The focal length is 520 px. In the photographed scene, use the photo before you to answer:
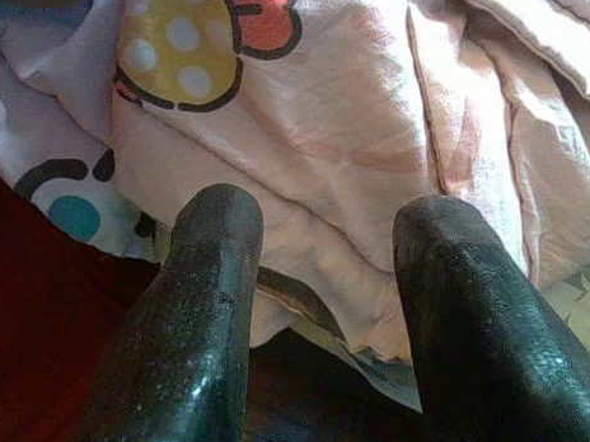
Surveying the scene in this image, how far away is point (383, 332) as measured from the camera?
9.92 inches

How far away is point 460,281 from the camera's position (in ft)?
0.233

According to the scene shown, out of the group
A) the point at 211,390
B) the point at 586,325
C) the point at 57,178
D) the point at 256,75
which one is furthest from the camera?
the point at 586,325

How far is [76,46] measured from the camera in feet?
0.742

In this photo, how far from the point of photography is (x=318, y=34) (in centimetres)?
20.5

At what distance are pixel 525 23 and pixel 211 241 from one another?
228 mm

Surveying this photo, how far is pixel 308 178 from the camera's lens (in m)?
0.229

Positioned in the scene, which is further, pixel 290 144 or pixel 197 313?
pixel 290 144

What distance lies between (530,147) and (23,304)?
0.367 m

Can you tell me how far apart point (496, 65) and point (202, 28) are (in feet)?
0.471

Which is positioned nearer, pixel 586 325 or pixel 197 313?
pixel 197 313

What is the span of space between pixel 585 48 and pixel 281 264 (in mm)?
184

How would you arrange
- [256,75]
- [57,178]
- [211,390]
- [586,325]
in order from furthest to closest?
[586,325] → [57,178] → [256,75] → [211,390]

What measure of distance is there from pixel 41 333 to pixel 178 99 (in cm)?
31.1

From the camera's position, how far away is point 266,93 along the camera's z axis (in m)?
0.213

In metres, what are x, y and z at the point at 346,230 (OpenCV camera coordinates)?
(0.024, 0.004, 0.239)

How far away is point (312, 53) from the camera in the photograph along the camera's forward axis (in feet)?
0.679

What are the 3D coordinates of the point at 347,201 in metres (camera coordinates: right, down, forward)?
(0.024, -0.009, 0.233)

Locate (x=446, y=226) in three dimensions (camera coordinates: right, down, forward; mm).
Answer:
(25, 1, 84)

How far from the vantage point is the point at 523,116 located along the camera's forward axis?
0.782 feet

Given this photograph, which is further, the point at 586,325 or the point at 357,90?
the point at 586,325

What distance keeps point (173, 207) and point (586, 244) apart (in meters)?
0.204

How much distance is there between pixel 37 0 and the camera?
22.9cm
